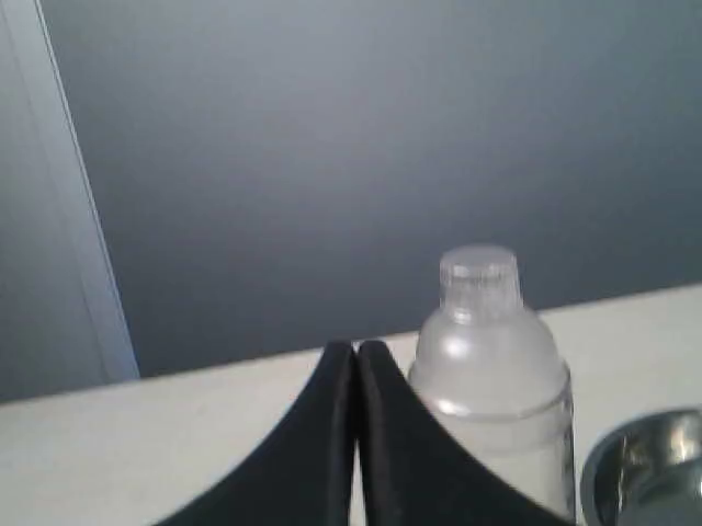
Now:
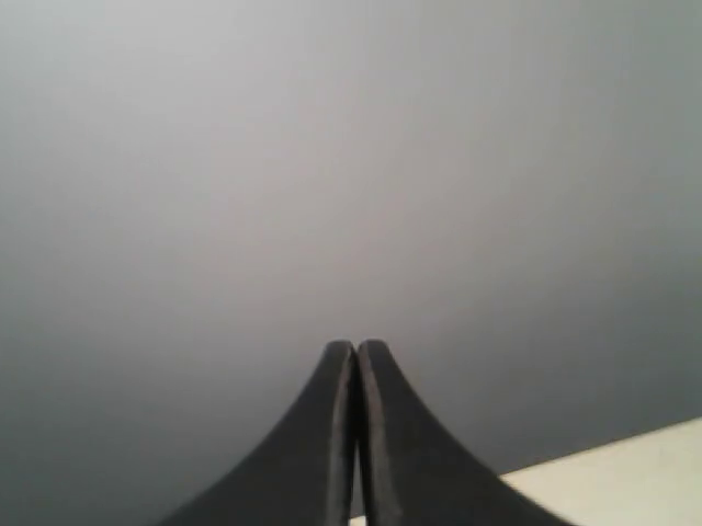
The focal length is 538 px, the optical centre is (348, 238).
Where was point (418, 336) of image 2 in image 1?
[504, 214]
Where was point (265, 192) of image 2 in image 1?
[362, 69]
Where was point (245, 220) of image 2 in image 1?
[344, 97]
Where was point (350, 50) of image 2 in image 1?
out of view
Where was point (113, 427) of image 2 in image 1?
[236, 283]
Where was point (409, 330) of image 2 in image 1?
[496, 207]
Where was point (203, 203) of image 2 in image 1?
[308, 80]
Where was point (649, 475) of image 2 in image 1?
out of view
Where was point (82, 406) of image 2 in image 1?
[211, 262]
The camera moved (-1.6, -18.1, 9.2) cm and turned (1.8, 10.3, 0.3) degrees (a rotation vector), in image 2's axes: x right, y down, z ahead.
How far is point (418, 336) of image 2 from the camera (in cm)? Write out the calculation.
In image 1: (504, 214)
Lens distortion: small
Without the rotation = (504, 214) rotated by (-1.8, -10.3, -0.3) degrees = (403, 231)
Shift in y = 231 - 336 = -105 px
Pixels from centre = 231 - 238 = -7 px
Depth = (focal length * move down - pixels from centre * move ahead) / shift = (538 * (-18.1) - (-7) * 9.2) / (-105) = (-9737.8 - (-64.4)) / (-105) = -9673.4 / (-105) = 92.1 cm
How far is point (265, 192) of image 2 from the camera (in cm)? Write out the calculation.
In image 1: (362, 69)
Lens distortion: small
Without the rotation = (362, 69) rotated by (-1.8, -10.3, -0.3) degrees = (264, 86)
Shift in y = 86 - 192 = -106 px
Pixels from centre = 86 - 238 = -152 px
Depth = (focal length * move down - pixels from centre * move ahead) / shift = (538 * (-18.1) - (-152) * 9.2) / (-106) = (-9737.8 - (-1398.4)) / (-106) = -8339.4 / (-106) = 78.7 cm
